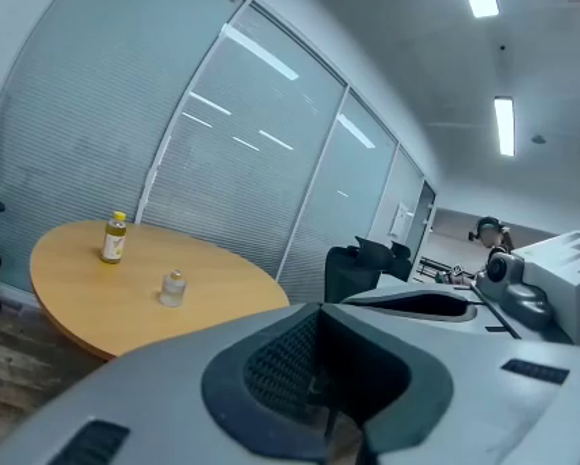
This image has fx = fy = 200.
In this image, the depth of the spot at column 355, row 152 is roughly 1.8 meters.
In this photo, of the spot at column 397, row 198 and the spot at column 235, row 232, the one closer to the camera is the spot at column 235, row 232.
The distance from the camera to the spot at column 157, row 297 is 0.6 meters.
